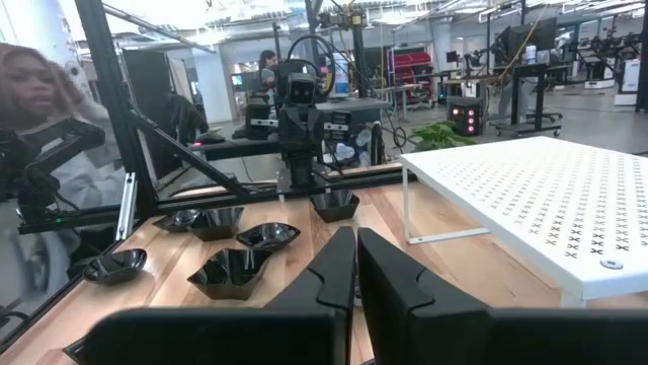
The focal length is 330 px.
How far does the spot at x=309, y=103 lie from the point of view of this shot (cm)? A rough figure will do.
57
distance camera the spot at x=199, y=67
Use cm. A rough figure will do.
362
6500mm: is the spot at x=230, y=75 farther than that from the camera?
No
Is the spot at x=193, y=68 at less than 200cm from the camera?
No
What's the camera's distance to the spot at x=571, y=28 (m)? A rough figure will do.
4.23
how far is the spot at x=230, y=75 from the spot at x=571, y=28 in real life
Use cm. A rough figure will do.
436
